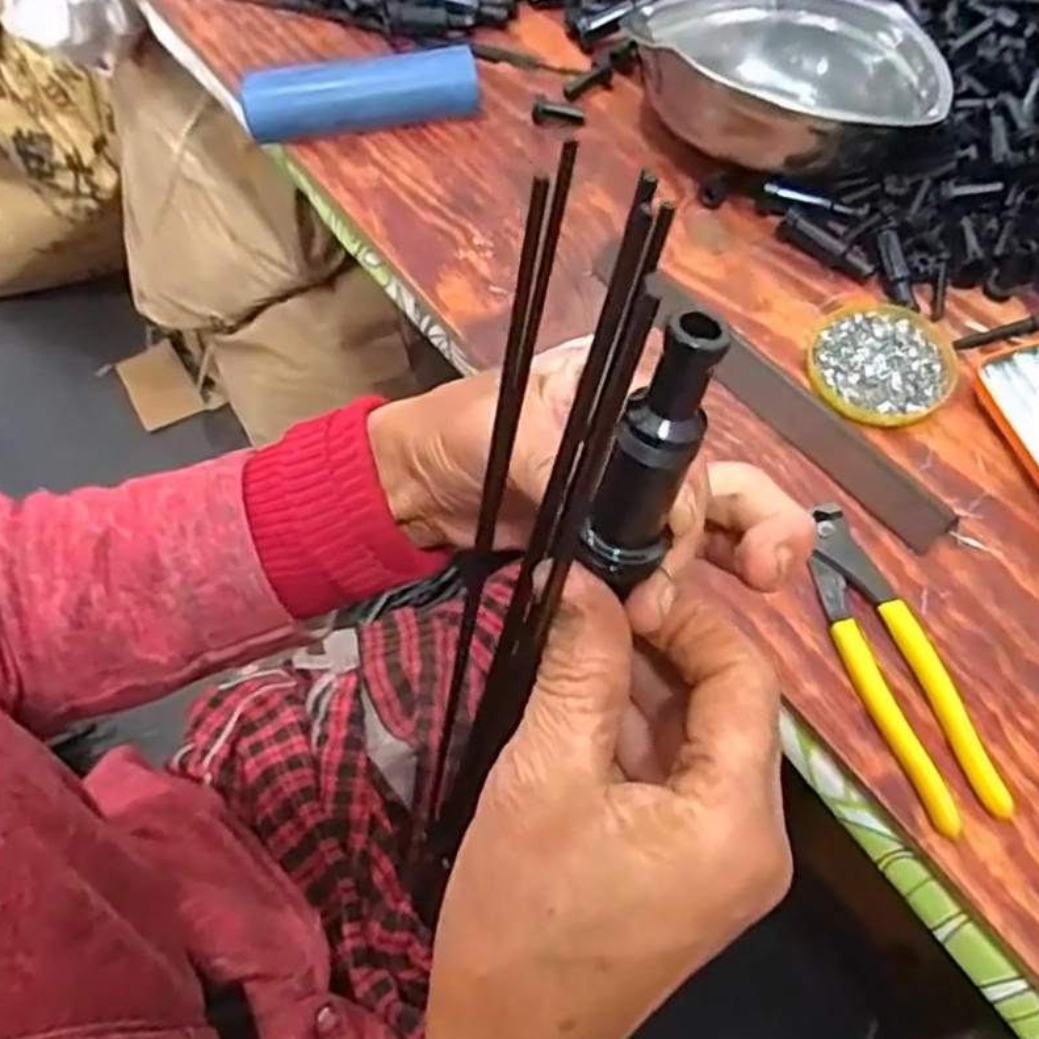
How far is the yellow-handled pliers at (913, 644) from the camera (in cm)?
41.4
